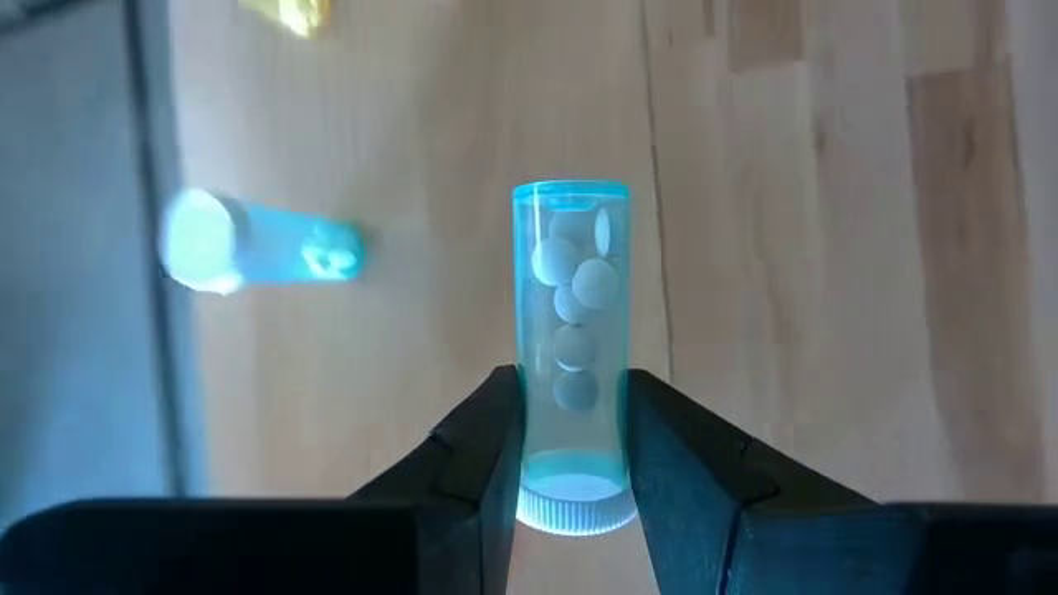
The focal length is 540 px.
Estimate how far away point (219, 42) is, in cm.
21.5
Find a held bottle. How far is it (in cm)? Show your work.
Location: (571, 397)
Edge pixels: (571, 180), (577, 534)
Span in pixels = √((577 − 571)² + (534 − 180)²) = 354 px
True span ≈ 6.3 cm
Distance = focal length × true span / span in pixels = 540 × 6.3 / 354 = 9.6 cm
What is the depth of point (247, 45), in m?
0.21
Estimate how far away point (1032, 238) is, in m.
0.25
